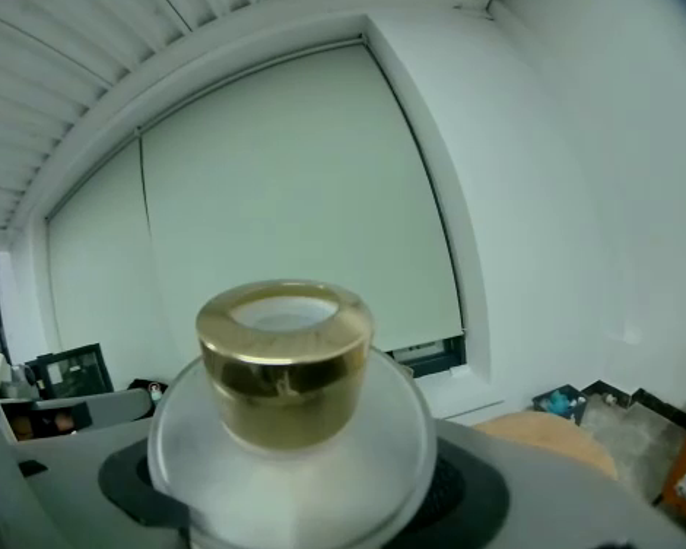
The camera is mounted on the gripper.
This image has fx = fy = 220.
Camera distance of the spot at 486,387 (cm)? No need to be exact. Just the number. 97
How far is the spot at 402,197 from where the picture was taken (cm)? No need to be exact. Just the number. 120
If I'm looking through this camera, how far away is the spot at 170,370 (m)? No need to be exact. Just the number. 1.13
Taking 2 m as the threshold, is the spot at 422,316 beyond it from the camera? No
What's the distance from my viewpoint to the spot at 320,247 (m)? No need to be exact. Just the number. 1.17
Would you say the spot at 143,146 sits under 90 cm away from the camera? No
